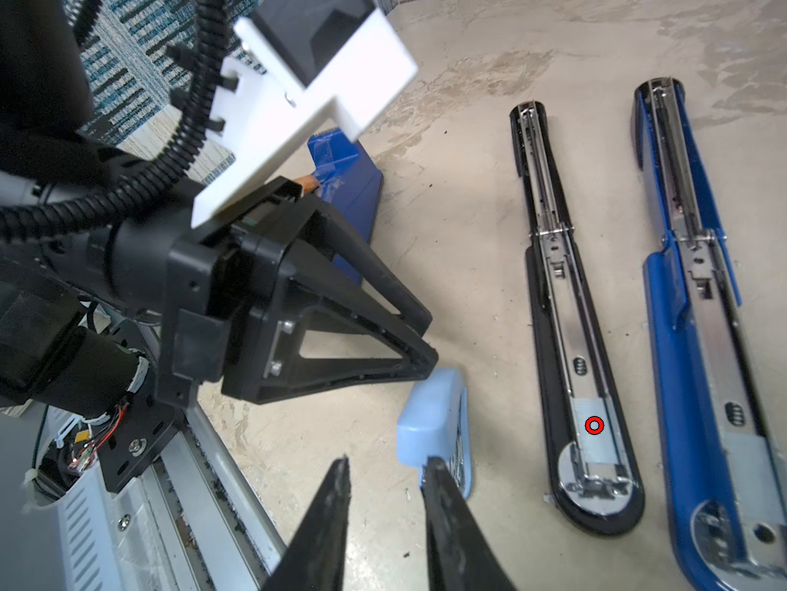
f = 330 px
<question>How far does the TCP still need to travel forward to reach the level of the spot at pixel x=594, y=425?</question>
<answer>~0.038 metres</answer>
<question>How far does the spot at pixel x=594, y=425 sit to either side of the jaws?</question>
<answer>right: 0.088 metres</answer>
